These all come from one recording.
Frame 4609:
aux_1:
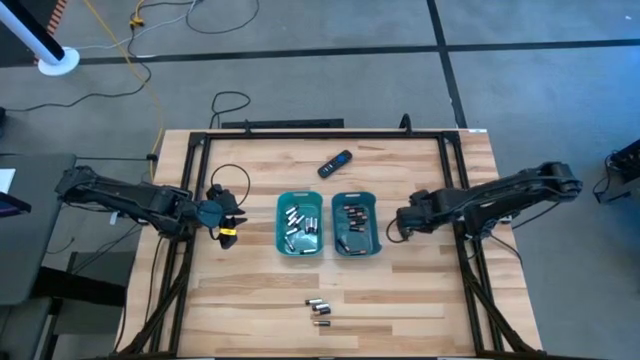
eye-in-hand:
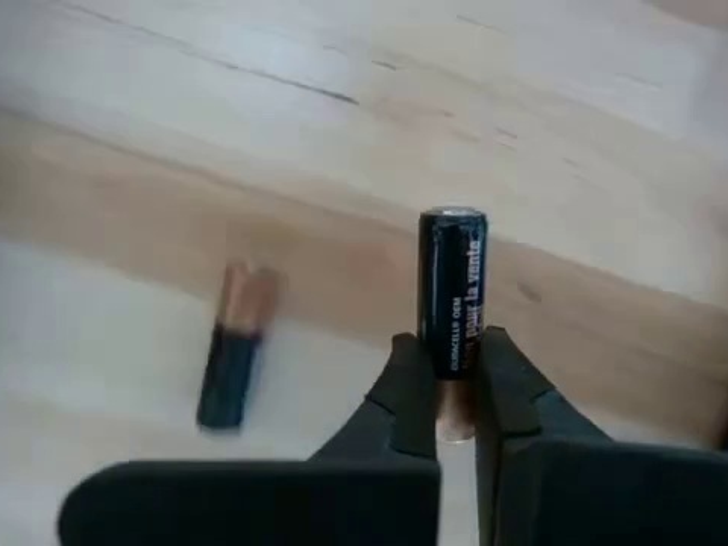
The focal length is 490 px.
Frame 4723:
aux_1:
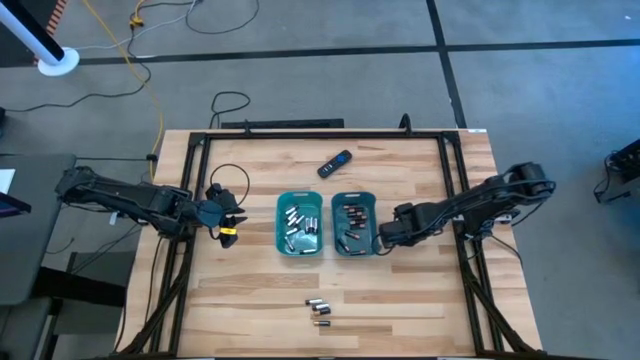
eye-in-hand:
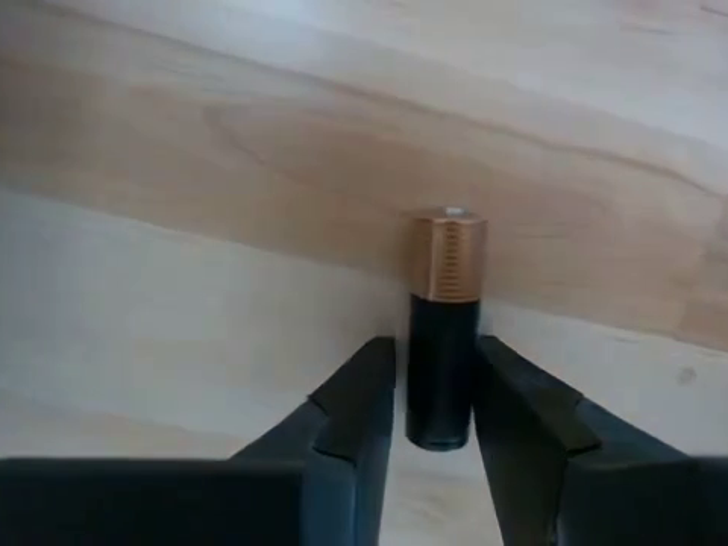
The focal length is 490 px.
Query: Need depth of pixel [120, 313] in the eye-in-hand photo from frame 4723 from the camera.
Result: 9.2 cm
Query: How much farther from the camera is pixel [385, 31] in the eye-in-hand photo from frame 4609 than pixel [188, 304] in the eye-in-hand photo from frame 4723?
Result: 4.0 cm
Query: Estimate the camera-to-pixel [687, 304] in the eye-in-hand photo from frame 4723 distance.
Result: 9.8 cm
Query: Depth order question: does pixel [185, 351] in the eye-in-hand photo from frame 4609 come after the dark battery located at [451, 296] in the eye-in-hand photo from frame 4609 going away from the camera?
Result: yes
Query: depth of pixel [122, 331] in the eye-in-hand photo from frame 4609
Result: 14.4 cm
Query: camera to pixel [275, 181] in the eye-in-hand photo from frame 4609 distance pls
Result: 13.8 cm
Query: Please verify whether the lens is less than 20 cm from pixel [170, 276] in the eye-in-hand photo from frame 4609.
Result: yes
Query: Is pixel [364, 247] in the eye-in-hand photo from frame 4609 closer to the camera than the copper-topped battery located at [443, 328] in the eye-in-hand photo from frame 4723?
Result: no
